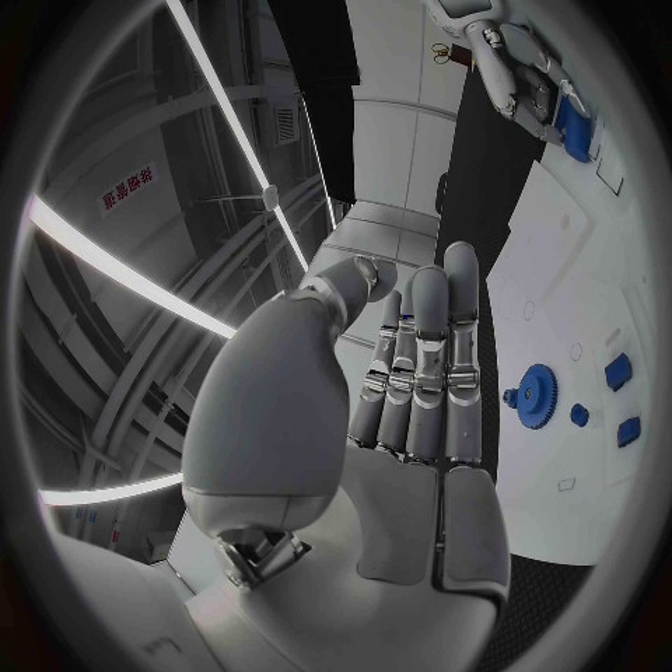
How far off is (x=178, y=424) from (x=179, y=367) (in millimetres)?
740

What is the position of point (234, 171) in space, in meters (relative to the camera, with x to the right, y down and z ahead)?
(-1.538, -1.925, 2.125)

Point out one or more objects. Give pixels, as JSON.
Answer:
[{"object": "gear", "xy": [534, 391]}]

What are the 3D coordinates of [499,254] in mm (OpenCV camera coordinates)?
(334, -138, 302)

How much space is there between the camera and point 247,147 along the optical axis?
1.449m

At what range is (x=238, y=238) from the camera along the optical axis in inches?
80.71

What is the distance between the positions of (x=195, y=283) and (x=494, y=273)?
2.340 metres

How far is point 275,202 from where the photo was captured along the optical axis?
177.4 cm

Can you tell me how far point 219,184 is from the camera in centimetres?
210.2

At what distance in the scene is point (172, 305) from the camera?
1.153 m

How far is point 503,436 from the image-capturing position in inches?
7.74

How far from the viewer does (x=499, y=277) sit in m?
0.286

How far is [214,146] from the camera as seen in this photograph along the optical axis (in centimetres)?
183.7
